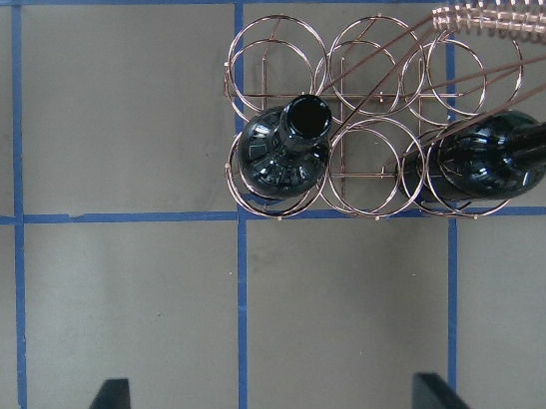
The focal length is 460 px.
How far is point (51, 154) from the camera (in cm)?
50.4
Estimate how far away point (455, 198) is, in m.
0.401
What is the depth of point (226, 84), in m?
0.492
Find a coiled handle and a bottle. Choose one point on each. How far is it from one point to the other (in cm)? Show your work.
Coiled handle: at (518, 16), depth ≈ 19.1 cm
Bottle: at (287, 131), depth ≈ 26.2 cm
Offset in the image plane ≈ 9.5 cm
Depth offset = 26.2 − 19.1 = 7.1 cm
Total distance = √(offset in the image plane² + depth offset²) = √(9.5² + 7.1²) = 11.9 cm
